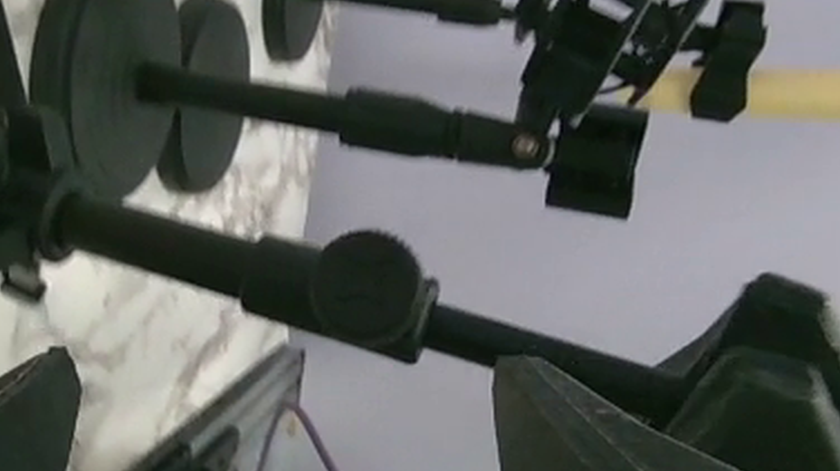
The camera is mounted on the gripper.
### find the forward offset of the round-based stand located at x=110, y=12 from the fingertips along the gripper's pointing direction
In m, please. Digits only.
0.211

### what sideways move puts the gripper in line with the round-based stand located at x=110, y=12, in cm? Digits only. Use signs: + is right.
-7.7

